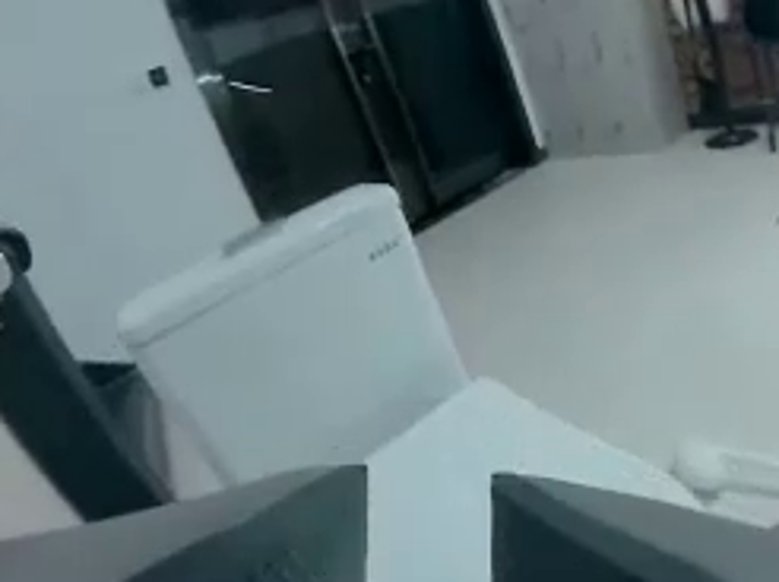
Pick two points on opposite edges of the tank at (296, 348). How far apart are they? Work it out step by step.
Actual span ≈ 34.6 cm
Opposite edges: (169, 406), (432, 288)
Apparent span = sqrt((432 - 169)^2 + (406 - 288)^2) = 288 px
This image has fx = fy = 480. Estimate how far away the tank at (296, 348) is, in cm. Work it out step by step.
Distance = focal length * actual span / apparent span = 480 * 34.6 / 288 = 57.7 cm
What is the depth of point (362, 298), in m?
0.576
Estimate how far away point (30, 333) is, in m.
0.757
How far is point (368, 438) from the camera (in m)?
0.593
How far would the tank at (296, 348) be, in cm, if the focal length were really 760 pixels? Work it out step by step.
Distance = focal length * actual span / apparent span = 760 * 34.6 / 288 = 91.3 cm
